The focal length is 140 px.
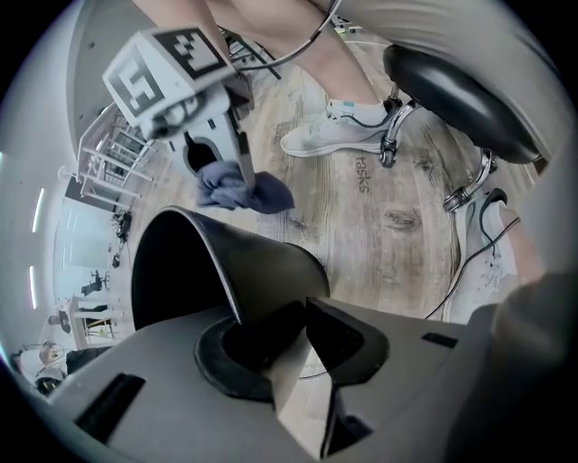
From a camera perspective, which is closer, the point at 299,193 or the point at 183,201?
the point at 299,193

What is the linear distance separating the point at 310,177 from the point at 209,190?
0.260m

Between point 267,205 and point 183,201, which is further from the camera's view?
point 183,201

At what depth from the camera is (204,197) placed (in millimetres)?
144

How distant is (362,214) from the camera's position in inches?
10.65

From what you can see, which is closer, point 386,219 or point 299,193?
point 386,219

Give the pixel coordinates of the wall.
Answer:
(94,70)

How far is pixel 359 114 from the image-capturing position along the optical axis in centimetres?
20.6

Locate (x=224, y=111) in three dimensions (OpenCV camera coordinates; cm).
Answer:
(-5.6, -10.2, 8.7)

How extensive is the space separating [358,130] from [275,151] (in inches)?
9.90

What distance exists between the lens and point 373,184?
10.75 inches

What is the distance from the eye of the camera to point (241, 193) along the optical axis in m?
0.123

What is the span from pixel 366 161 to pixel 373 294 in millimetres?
303

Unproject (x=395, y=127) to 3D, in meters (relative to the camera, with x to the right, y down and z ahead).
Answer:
(0.216, -0.213, 0.198)

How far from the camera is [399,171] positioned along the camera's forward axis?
10.01 inches

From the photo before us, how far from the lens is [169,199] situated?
2.092 feet

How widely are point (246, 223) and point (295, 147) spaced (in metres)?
0.251

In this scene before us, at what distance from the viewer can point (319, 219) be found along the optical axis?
0.994 ft

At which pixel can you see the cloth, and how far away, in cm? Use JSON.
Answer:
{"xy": [246, 192], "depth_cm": 12.5}
